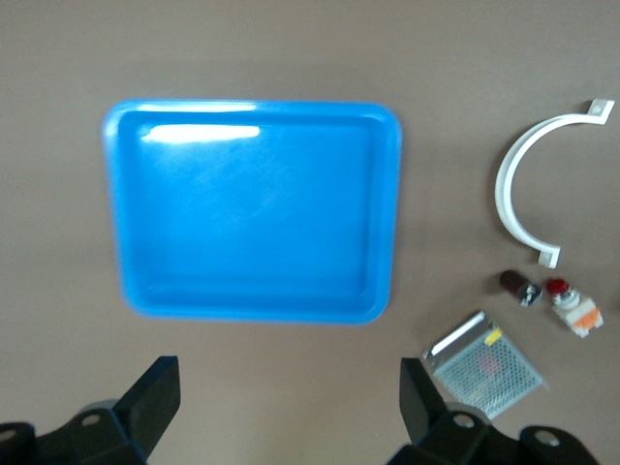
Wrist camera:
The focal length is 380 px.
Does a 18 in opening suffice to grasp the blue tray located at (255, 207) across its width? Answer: Yes.
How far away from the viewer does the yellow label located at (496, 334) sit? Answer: 0.465 m.
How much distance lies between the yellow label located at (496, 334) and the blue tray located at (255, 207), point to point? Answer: 0.340 m.
